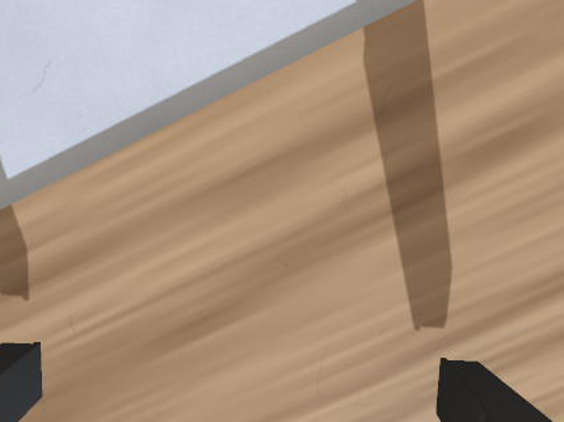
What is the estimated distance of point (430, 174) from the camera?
0.13 m

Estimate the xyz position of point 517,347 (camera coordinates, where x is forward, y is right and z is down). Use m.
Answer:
(0.139, 0.059, 0.034)

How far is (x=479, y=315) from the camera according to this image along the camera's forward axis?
138 mm

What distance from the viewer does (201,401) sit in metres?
0.14

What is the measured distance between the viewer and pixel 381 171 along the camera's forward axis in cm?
13.4

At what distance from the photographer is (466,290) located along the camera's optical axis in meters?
0.14

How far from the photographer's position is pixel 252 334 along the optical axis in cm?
14.1

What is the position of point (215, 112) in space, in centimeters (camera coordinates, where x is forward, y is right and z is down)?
(13.3, -1.6, -2.3)

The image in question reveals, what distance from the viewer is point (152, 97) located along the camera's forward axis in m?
0.14

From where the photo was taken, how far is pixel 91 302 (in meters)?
0.14

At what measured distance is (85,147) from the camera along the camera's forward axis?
138mm

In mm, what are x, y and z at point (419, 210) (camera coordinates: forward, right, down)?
(135, 33, 0)
